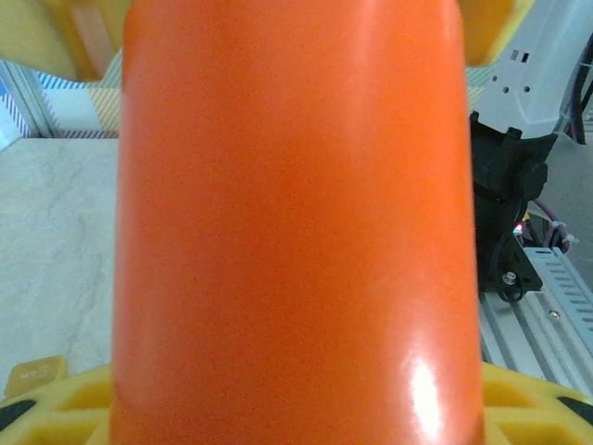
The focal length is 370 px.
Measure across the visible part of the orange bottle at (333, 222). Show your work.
Real span: about 5.5 cm
Edge pixels: (119, 222), (472, 222)
Span in pixels = 472 - 119 = 353 px
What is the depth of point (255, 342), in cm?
4.7
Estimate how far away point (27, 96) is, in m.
0.698
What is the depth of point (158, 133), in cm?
5.2
